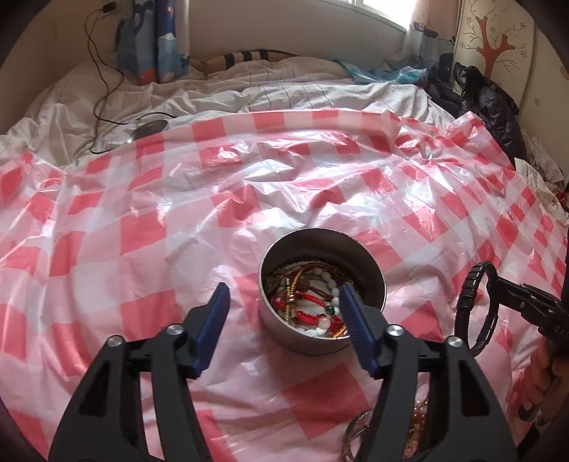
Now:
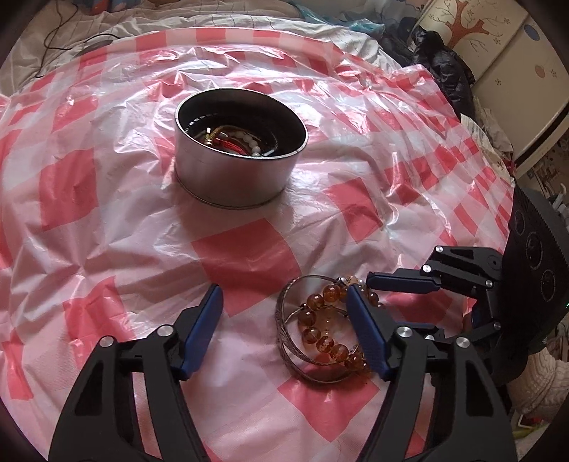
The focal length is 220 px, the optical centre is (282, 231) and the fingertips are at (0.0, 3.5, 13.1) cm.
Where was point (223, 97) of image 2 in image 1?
[300, 241]
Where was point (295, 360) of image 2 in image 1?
out of view
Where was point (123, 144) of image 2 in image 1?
[205, 290]
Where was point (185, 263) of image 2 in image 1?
[277, 410]
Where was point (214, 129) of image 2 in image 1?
[293, 277]
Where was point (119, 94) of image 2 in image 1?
[187, 216]
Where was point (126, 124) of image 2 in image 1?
[203, 265]
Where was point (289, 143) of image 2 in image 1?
[367, 292]
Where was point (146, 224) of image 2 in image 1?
[240, 373]
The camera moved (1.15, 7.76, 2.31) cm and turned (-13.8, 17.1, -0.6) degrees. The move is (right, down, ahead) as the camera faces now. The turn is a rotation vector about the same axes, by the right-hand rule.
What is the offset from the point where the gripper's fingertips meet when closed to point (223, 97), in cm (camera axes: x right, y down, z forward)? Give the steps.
Same point in image 1: (300, 241)
Lens distortion: too large to triangulate
Estimated depth ≈ 15.9 cm
Right of the camera ≈ -5.1 cm
Down from the camera ≈ -11.5 cm
Offset = (right, down, depth) - fingertips = (-5.1, -11.5, 15.9) - (0.0, 3.5, 13.1) = (-5.1, -15.0, 2.8) cm
Would closing now pinch that exact spot? no
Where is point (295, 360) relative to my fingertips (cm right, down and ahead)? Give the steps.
Same point in image 1: out of view, so can't triangulate
Estimated depth ≈ 12.2 cm
Right of the camera ≈ 0.8 cm
Down from the camera ≈ 8.2 cm
Offset = (right, down, depth) - fingertips = (0.8, 8.2, 12.2) - (0.0, 3.5, 13.1) = (0.8, 4.7, -0.9) cm
Would closing now pinch that exact spot? no
